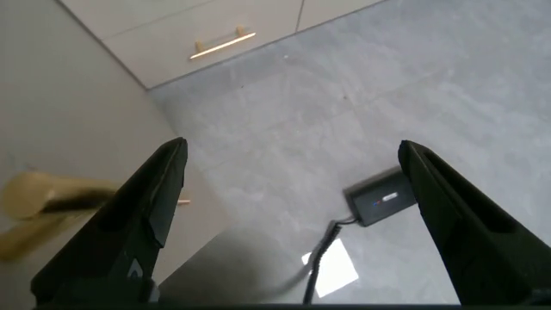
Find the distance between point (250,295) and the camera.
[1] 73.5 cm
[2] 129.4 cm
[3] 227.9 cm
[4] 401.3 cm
[1]
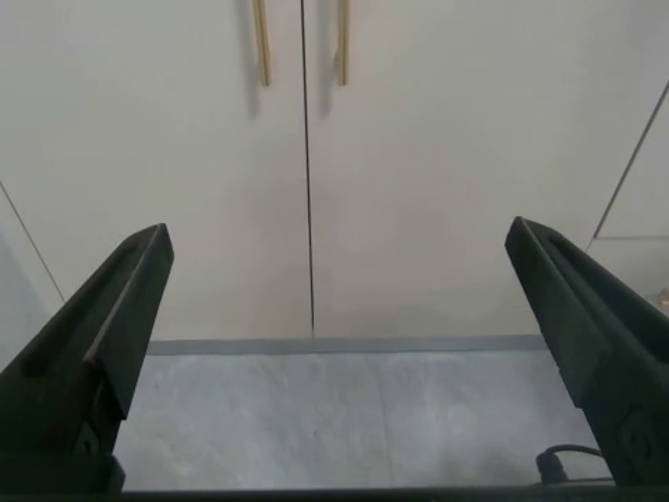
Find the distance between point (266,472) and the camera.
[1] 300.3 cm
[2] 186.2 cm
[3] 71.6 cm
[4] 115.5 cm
[3]
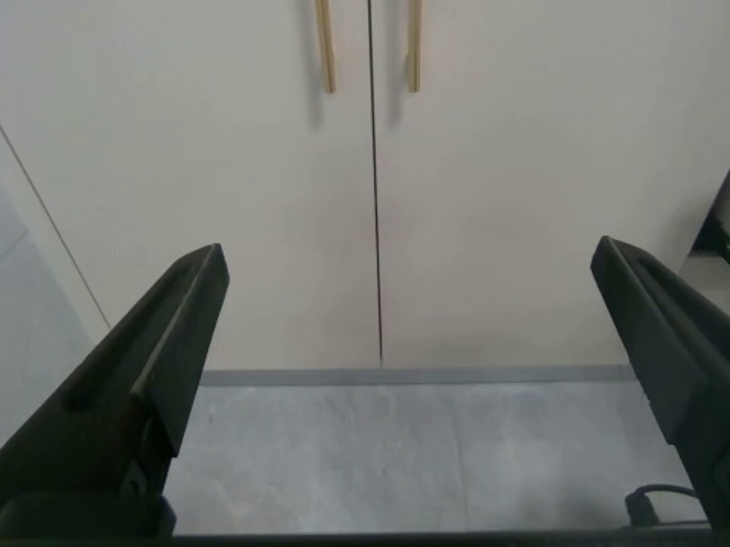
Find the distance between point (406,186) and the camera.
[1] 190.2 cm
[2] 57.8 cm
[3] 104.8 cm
[2]
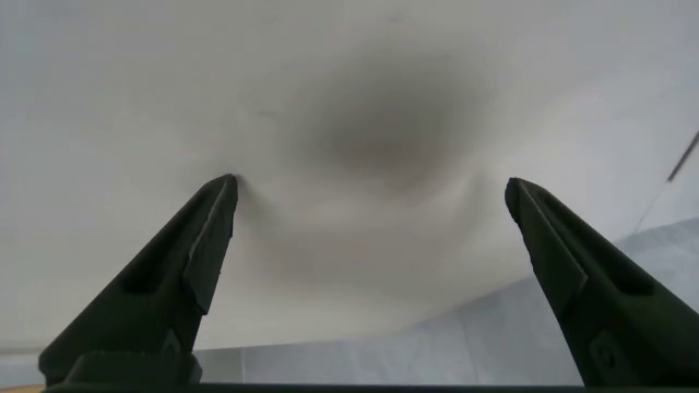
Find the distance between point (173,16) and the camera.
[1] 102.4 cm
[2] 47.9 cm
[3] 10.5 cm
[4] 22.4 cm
[3]
